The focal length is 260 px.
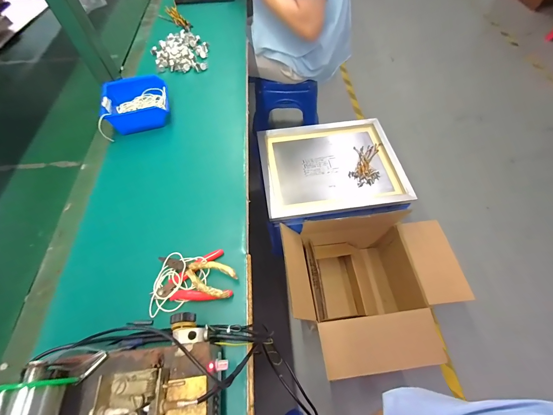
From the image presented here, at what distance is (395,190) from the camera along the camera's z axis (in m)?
0.96

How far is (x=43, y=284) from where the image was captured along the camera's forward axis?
1.398 ft

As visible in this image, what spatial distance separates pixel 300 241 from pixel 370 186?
1.074 ft

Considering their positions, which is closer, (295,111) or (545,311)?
(545,311)

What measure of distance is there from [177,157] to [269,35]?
0.64 metres

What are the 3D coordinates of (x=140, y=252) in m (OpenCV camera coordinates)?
(-0.276, 0.092, 0.527)

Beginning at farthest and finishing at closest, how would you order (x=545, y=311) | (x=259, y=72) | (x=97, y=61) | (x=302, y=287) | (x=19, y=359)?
1. (x=545, y=311)
2. (x=259, y=72)
3. (x=302, y=287)
4. (x=97, y=61)
5. (x=19, y=359)

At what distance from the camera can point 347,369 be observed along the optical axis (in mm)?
828

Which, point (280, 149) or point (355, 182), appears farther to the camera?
point (280, 149)

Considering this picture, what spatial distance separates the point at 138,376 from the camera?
0.29 meters

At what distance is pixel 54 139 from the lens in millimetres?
617

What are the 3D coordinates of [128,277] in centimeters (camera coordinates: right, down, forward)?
(-28.2, 13.3, 49.7)

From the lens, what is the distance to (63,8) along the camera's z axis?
1.596 ft

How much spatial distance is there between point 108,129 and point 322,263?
2.946ft

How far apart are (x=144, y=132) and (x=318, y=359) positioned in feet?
3.06

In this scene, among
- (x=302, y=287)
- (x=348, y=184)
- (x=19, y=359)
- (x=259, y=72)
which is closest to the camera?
(x=19, y=359)

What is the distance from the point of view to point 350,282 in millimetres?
1131

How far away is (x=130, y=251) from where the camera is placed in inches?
20.14

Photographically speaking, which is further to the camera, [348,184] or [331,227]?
[331,227]

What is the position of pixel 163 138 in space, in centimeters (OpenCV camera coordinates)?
(-26.4, -16.0, 60.5)

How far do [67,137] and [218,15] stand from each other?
1.939ft

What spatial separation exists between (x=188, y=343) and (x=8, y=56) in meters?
1.11

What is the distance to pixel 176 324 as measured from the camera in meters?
0.33
